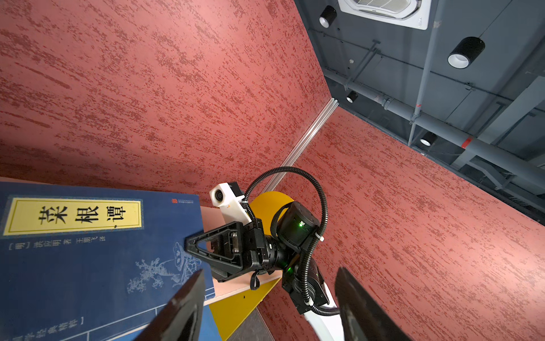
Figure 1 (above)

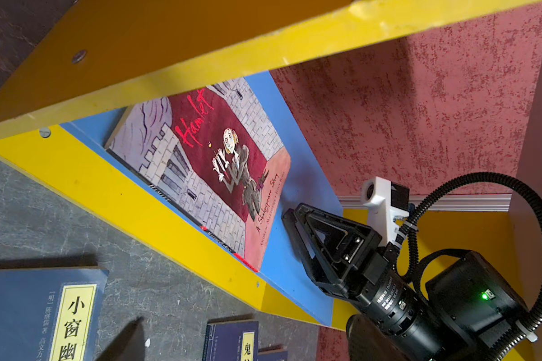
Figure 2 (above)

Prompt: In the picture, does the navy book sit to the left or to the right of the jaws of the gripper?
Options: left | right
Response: left

